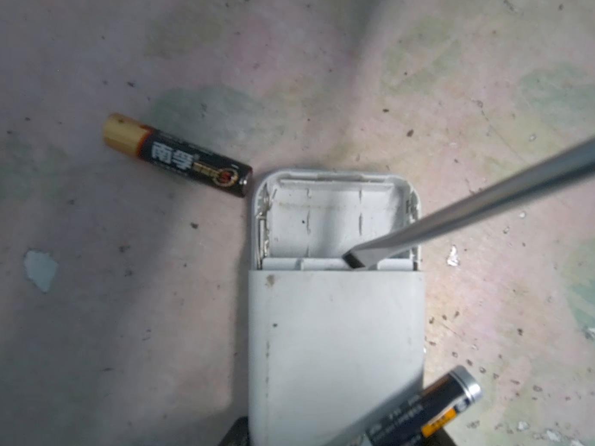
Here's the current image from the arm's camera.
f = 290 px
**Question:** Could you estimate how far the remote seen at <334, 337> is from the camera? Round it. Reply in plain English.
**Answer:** Around 8 centimeters.

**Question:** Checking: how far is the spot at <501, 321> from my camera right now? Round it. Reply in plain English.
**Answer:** The spot at <501, 321> sits about 10 centimeters away.

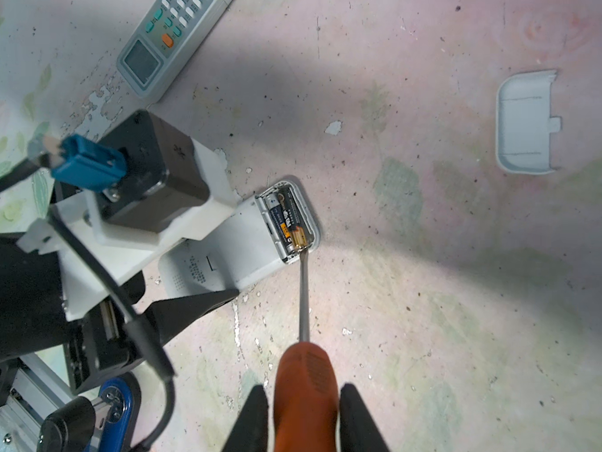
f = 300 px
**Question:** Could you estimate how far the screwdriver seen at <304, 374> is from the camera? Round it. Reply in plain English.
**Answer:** Around 9 centimeters.

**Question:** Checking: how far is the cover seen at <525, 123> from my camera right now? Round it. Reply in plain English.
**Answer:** The cover seen at <525, 123> sits about 18 centimeters away.

